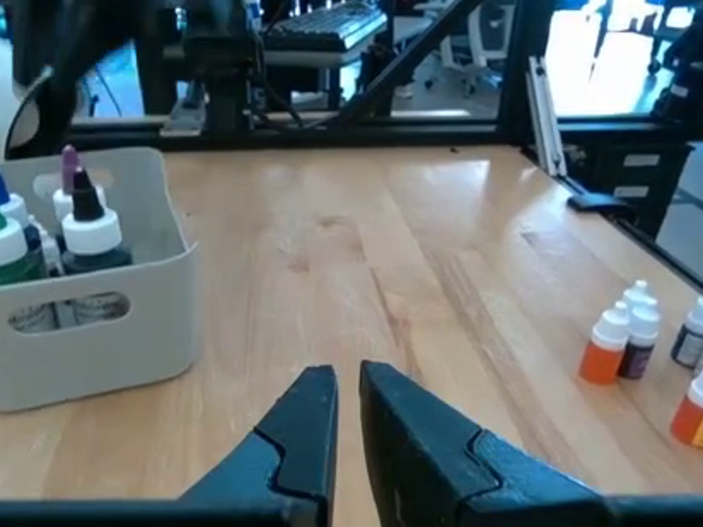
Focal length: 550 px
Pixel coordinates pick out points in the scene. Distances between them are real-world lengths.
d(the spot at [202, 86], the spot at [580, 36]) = 155.1 in
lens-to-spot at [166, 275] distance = 10.7 in
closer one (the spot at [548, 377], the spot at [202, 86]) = The spot at [548, 377]
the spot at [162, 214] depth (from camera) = 15.6 in
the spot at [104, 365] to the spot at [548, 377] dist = 10.0 in
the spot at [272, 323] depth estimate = 14.6 in
